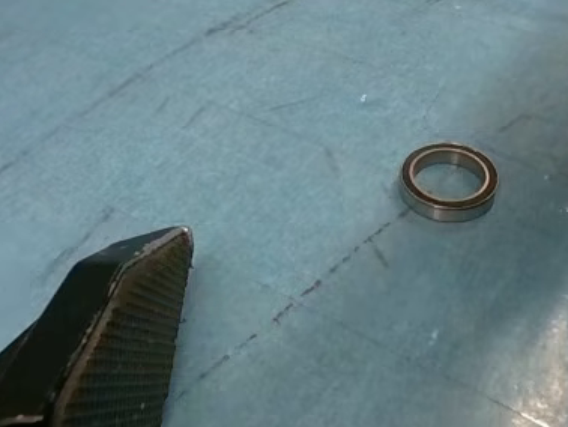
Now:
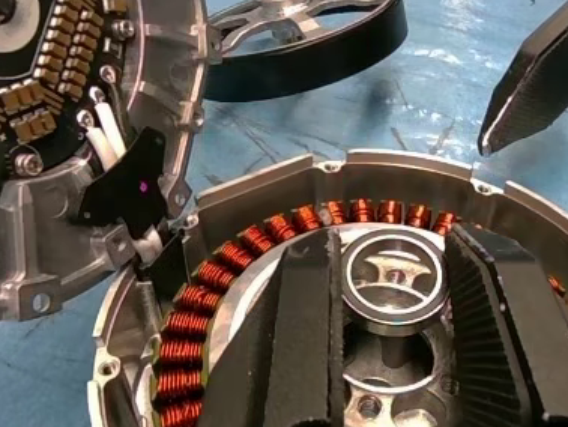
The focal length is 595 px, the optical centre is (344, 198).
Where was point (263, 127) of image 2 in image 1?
out of view
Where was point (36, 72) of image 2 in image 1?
out of view
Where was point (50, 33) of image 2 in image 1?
out of view
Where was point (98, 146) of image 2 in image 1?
out of view
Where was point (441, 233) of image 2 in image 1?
out of view
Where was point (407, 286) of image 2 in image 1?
out of view
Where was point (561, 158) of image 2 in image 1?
out of view
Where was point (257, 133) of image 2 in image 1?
out of view
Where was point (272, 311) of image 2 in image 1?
on the gripper
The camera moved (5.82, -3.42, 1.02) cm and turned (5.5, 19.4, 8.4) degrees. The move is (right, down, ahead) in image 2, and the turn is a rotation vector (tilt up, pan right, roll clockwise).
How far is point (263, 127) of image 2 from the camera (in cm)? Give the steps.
Same point in image 1: out of view, so can't triangulate
Estimated depth ≈ 20.3 cm
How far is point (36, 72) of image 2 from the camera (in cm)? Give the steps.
Same point in image 1: out of view, so can't triangulate
Estimated depth ≈ 9.4 cm
